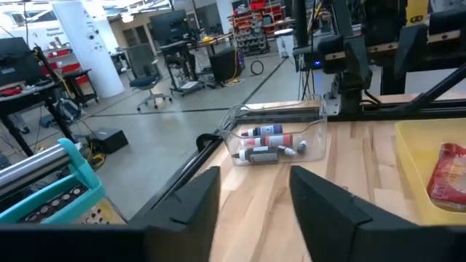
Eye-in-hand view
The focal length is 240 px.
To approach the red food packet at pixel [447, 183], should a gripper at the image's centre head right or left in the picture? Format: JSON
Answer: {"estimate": "right"}
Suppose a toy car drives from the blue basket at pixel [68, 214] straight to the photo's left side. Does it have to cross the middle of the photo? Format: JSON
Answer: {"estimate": "no"}
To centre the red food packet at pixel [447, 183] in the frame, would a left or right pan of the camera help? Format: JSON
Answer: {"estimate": "right"}
